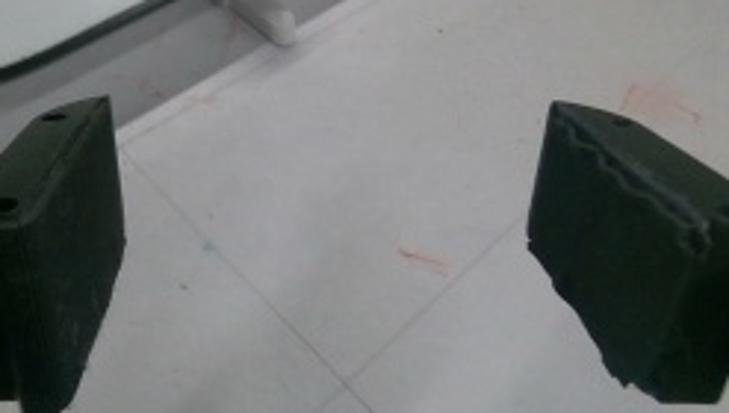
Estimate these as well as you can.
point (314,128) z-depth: 7.7 inches
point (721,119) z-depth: 9.2 inches
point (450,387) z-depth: 6.3 inches
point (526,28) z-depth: 9.6 inches
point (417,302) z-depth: 6.8 inches
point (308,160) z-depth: 7.4 inches
